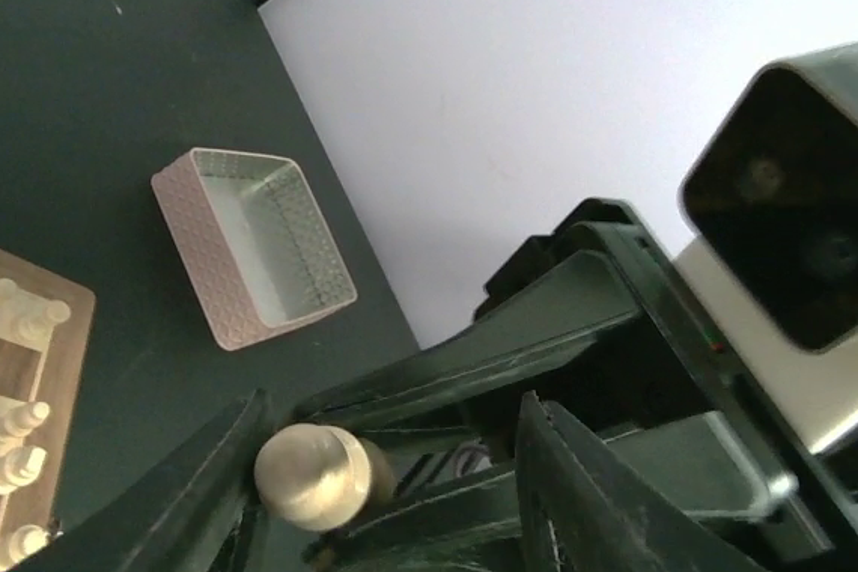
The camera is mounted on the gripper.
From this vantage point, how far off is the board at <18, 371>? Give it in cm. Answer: Maybe 32.0 centimeters.
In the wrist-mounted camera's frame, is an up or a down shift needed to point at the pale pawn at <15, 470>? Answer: Shift down, then it points at the pale pawn at <15, 470>.
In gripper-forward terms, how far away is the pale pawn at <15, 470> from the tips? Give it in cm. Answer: The pale pawn at <15, 470> is 10.7 centimeters ahead.
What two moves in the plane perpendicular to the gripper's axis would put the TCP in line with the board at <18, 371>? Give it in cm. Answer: Aligning the claw with the board at <18, 371> in the tool frame takes 20.8 centimeters to the left and 13.9 centimeters down.
